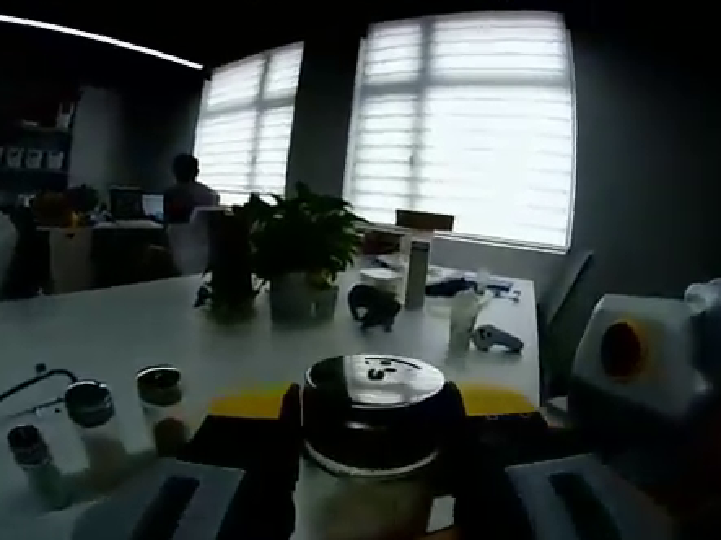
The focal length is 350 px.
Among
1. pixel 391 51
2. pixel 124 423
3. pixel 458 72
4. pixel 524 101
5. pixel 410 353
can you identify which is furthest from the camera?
pixel 391 51

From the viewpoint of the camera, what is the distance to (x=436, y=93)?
2237mm

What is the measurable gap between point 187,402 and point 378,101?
2.577 m

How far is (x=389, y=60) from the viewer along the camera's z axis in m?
2.384

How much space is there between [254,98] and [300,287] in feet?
10.033

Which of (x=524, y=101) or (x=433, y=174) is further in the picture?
(x=433, y=174)

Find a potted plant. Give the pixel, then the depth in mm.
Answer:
(297,246), 905 mm

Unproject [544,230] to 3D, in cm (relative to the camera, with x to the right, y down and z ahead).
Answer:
(120.9, -24.0, 201.6)

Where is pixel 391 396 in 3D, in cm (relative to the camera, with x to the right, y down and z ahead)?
(0.8, 3.6, 9.2)

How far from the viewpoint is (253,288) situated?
3.525ft

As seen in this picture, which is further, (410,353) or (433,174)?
(433,174)

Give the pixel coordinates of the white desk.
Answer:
(39, 335)

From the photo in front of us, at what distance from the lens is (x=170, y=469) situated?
0.059 m

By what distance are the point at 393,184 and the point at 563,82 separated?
58.73 inches

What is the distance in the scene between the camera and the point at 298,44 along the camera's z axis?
2769mm

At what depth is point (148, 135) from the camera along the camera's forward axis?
13.496 feet

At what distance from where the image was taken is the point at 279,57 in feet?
9.674

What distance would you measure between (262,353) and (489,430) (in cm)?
66.4

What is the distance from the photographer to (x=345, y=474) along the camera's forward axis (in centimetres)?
9.0
